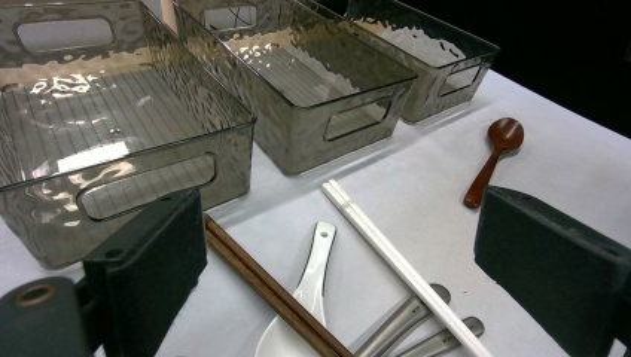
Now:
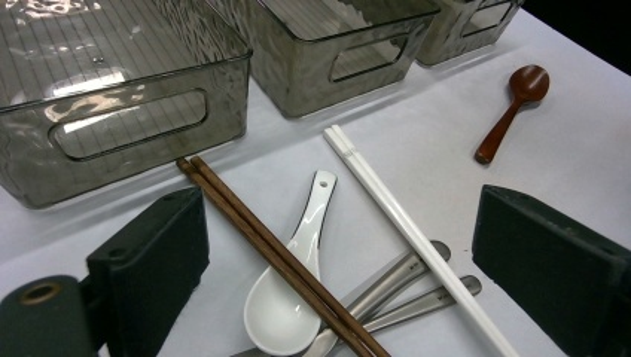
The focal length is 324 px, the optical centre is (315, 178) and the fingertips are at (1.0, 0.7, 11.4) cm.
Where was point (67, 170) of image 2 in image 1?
[86, 231]
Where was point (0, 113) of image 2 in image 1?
[38, 182]
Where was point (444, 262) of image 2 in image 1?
[444, 304]
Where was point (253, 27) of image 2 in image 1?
[254, 97]
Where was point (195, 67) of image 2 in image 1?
[204, 135]
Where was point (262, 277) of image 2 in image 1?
[270, 326]
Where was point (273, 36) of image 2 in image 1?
[272, 104]
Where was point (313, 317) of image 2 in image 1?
out of view
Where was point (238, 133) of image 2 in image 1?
[243, 191]
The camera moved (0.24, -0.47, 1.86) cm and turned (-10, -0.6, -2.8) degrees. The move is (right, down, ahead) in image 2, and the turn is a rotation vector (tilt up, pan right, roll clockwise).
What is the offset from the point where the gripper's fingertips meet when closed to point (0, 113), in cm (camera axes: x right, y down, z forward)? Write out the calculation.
Same point in image 1: (38, 182)
Lens distortion: small
Without the rotation = (38, 182) rotated by (10, 0.6, 2.8) degrees = (41, 112)
Parallax in x = 41 - 0 = 41 px
Pixels from centre = 41 - 315 = -274 px
Depth = (focal length * move right - pixels from centre * move ahead) / parallax = (324 * 0.24 - (-274) * 1.86) / 41 = (77.76 - (-509.64)) / 41 = 587.4 / 41 = 14.3 cm
Right of the camera = (x - centre x) * depth / focal length = (0 - 315) * 14.3 / 324 = -13.9 cm
Down from the camera = (y - centre y) * depth / focal length = (113 - 178) * 14.3 / 324 = -2.9 cm
Offset = (right, down, depth) - fingertips = (-13.9, -2.9, 14.3) - (1.0, 0.7, 11.4) = (-14.9, -3.6, 2.9) cm
Would closing now pinch that exact spot? no
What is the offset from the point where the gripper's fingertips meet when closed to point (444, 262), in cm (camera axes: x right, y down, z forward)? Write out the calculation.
Same point in image 1: (444, 304)
Lens distortion: small
Without the rotation = (444, 304) rotated by (10, 0.6, 2.8) degrees = (437, 249)
Parallax in y = 249 - 262 = -13 px
Pixels from centre = 249 - 178 = 71 px
Depth = (focal length * move down - pixels from centre * move ahead) / parallax = (324 * (-0.47) - 71 * 1.86) / (-13) = (-152.28 - 132.06) / (-13) = -284.34 / (-13) = 21.9 cm
Right of the camera = (x - centre x) * depth / focal length = (444 - 315) * 21.9 / 324 = 8.7 cm
Down from the camera = (y - centre y) * depth / focal length = (262 - 178) * 21.9 / 324 = 5.7 cm
Offset = (right, down, depth) - fingertips = (8.7, 5.7, 21.9) - (1.0, 0.7, 11.4) = (7.7, 5.0, 10.5) cm
Would closing now pinch that exact spot? no
